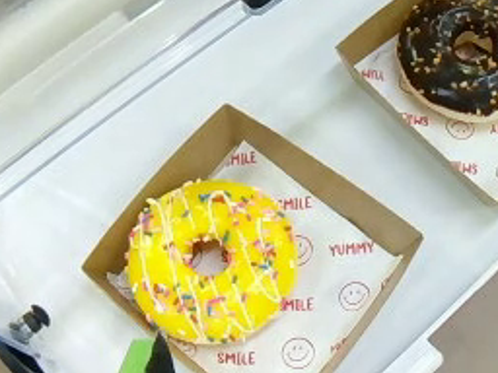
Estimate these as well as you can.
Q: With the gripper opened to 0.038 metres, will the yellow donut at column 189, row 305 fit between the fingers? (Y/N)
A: N
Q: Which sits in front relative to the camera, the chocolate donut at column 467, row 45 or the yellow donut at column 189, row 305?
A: the yellow donut
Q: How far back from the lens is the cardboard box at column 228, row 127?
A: ~41.3 centimetres
